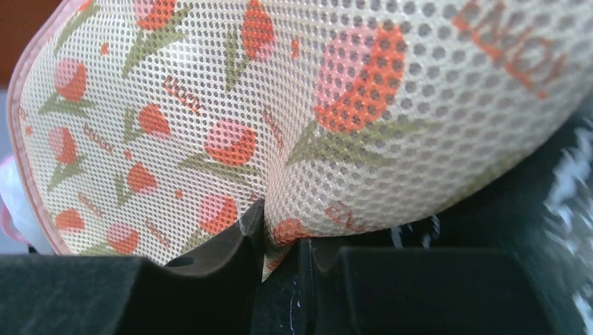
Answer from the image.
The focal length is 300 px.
1. To get my fingers lined up with the floral laundry bag at (347, 108), which way and how far do I move sideways? [inches] Positive means right.
0.9
2. What's the z-distance of the floral laundry bag at (347, 108) from the camera? [inches]
3.4
